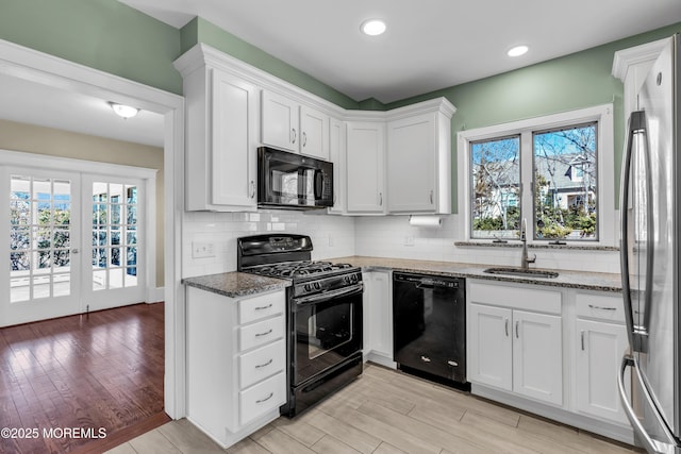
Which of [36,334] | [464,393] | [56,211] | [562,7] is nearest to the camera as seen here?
[562,7]

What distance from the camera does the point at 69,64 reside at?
6.04 ft

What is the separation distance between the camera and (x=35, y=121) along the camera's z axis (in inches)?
169

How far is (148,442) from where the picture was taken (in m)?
2.02

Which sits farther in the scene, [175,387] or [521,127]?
[521,127]

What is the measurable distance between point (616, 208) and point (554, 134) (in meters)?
0.79

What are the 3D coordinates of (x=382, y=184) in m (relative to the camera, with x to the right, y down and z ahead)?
(0.43, -0.44, 3.41)

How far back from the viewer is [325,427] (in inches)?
85.0

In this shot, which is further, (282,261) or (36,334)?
(36,334)

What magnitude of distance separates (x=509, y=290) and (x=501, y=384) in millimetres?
680

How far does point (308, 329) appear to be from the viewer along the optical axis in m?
2.34

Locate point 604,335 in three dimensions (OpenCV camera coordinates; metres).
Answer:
(1.61, 0.66, 2.02)

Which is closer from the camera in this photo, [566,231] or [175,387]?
[175,387]

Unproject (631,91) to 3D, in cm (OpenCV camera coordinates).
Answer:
(194, -90, 221)

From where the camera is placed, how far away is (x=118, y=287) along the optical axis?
523 cm

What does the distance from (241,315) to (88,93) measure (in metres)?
1.59

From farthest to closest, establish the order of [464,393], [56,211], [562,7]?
[56,211]
[464,393]
[562,7]

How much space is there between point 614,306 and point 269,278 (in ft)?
7.10

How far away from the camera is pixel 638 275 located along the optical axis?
3.50ft

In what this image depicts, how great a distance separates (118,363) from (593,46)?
4.92m

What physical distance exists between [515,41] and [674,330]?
2.51m

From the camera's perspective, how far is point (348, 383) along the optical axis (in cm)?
274

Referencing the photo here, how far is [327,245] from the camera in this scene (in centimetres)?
357
